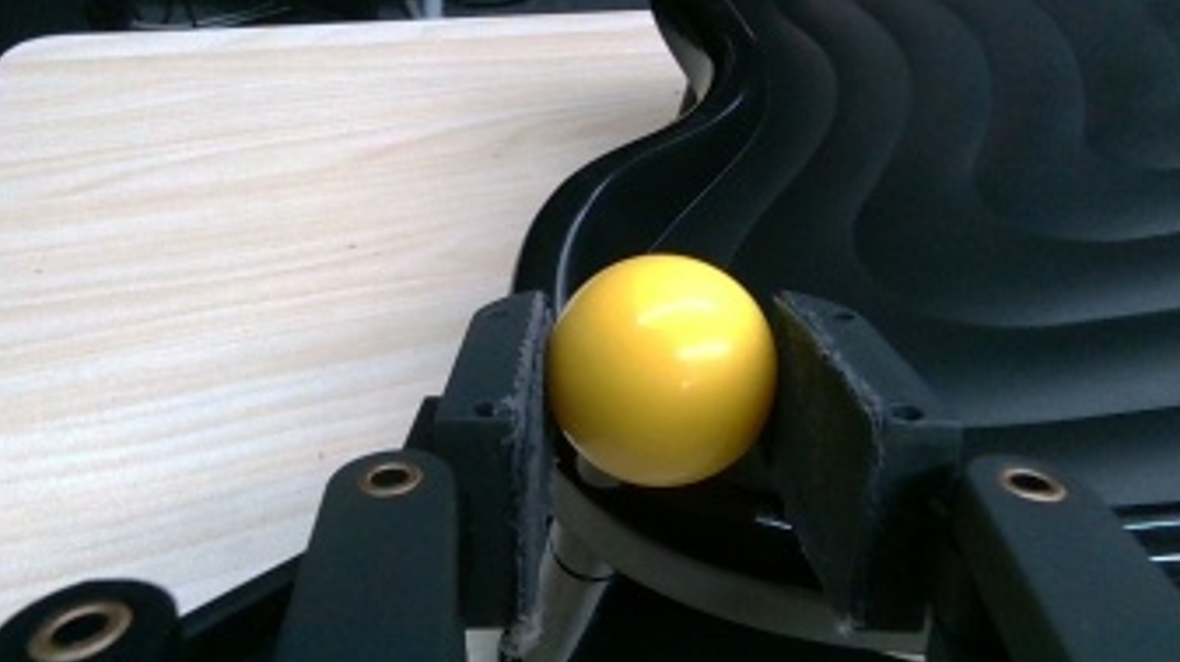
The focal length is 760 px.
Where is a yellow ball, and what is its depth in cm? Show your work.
Position in the image: (660, 341)
Edges: (661, 257), (661, 485)
Size in the image = 485 - 257 = 228 px
Real size: about 2.9 cm
Depth = focal length * real size / size in the image = 760 * 2.9 / 228 = 9.7 cm
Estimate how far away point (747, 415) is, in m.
0.10
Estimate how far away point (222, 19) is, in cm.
147.3
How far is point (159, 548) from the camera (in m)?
0.21
